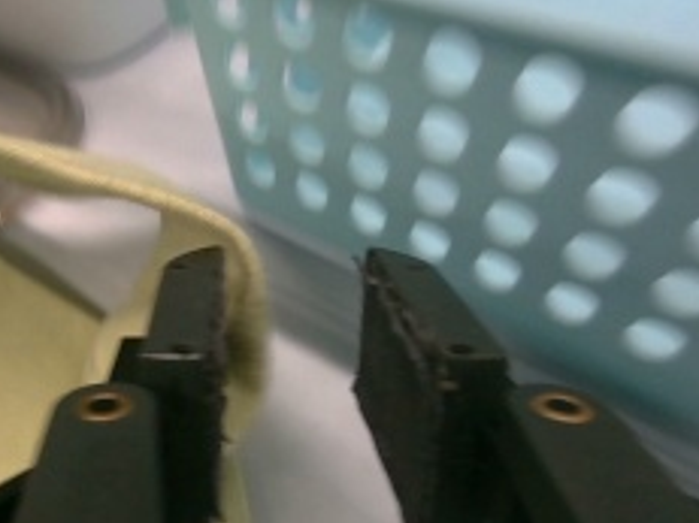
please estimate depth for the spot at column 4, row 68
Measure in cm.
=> Around 22.0cm.
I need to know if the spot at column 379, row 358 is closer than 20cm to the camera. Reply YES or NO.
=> YES.
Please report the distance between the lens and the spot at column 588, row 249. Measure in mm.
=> Around 121mm.
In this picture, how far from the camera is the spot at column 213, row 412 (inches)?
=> Around 2.8in.
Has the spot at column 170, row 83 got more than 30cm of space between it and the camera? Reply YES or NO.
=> NO.
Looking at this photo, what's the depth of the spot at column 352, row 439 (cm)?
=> Around 14.0cm.
